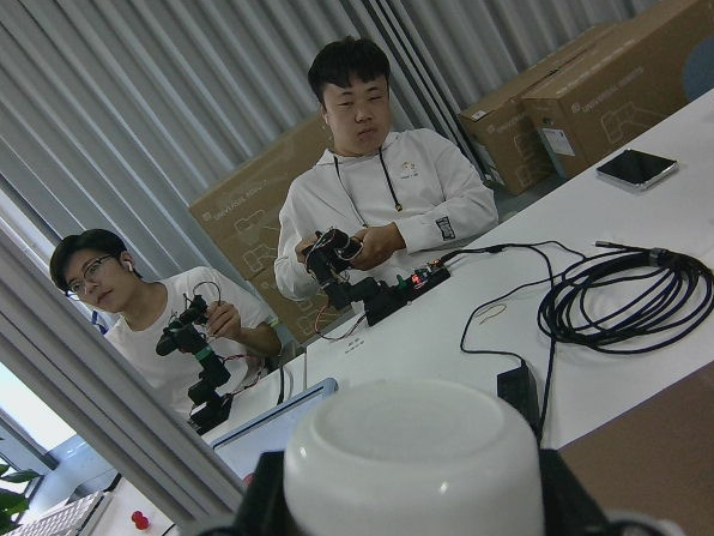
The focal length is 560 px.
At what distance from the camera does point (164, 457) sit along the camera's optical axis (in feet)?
1.534

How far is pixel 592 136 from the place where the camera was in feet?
8.259

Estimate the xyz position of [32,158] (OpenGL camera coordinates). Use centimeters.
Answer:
(-180.4, 60.7, -313.4)

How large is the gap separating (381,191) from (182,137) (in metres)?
2.038

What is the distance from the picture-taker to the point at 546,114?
2.627 m

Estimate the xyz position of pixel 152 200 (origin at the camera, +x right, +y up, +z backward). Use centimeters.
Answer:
(-118.2, 38.8, -325.5)

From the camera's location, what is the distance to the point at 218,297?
1486mm

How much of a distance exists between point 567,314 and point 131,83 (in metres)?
2.929

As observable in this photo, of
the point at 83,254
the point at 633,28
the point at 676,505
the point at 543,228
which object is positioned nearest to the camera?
the point at 676,505

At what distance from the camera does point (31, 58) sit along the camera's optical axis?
2967 millimetres

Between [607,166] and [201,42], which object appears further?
[201,42]

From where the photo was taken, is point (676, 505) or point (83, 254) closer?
point (676, 505)

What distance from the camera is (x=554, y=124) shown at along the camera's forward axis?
2.623 meters

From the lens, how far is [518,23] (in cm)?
314.0

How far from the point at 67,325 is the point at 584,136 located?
251.3cm

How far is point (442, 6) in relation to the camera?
10.065 ft

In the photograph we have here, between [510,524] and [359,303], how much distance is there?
1095 mm

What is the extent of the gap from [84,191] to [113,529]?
2590mm

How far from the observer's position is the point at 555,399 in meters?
0.696

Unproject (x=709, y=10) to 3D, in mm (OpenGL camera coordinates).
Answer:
(1566, 1145, -2443)

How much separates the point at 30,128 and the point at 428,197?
2615 millimetres

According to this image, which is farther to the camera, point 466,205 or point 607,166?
point 466,205

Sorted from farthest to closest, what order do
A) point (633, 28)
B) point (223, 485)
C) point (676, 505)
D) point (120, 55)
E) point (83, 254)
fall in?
point (120, 55)
point (633, 28)
point (83, 254)
point (223, 485)
point (676, 505)
